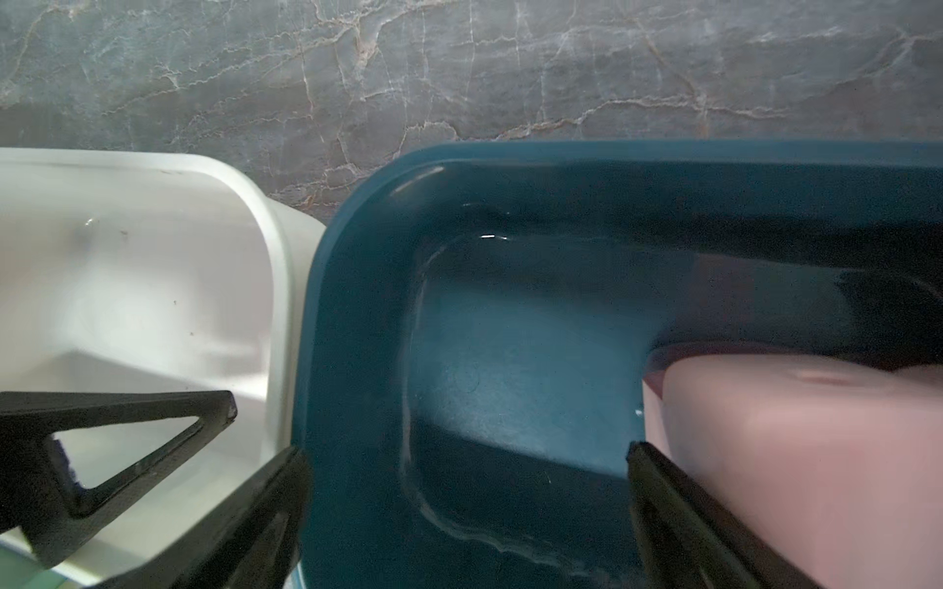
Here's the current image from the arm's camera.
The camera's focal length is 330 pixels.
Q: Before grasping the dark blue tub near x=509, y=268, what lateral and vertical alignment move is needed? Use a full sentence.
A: To aim the arm at the dark blue tub, jog it 0.8 inches to the right and 0.9 inches up.
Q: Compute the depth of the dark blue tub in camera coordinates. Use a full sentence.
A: The distance between the lens and the dark blue tub is 6.2 inches.
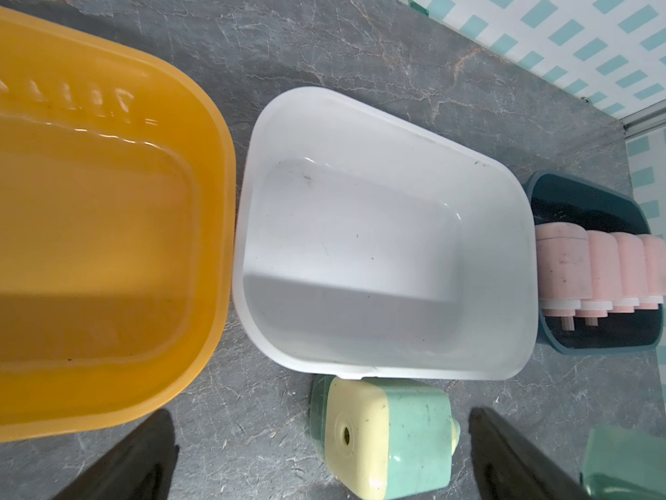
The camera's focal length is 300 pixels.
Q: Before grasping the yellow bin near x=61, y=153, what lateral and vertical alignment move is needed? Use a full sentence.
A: To aim the arm at the yellow bin, jog it 6.1 inches to the left and 2.4 inches up.
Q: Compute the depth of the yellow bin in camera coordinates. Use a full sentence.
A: The distance between the lens and the yellow bin is 7.1 inches.
